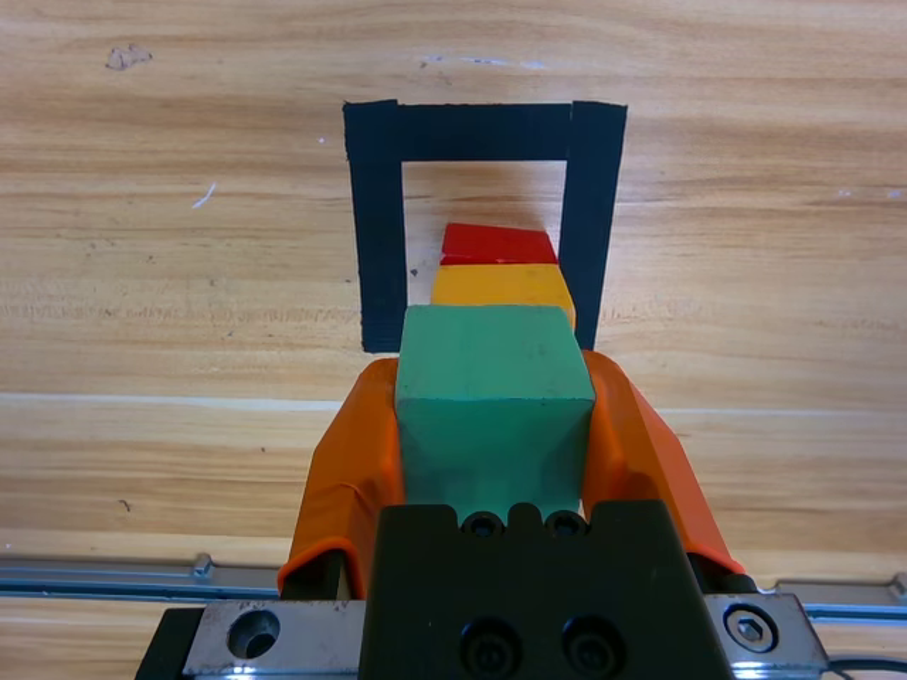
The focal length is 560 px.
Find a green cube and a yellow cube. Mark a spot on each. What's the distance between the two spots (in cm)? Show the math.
Green cube: at (496, 395), depth ≈ 11.5 cm
Yellow cube: at (461, 284), depth ≈ 16.9 cm
Gap in the image plane ≈ 3.0 cm
Depth gap = 16.9 − 11.5 = 5.4 cm
Straight-line distance = √(gap in the image plane² + depth gap²) = √(3.0² + 5.4²) = 6.2 cm
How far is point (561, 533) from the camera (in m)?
0.08
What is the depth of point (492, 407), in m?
0.12
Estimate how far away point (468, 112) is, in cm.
20.2
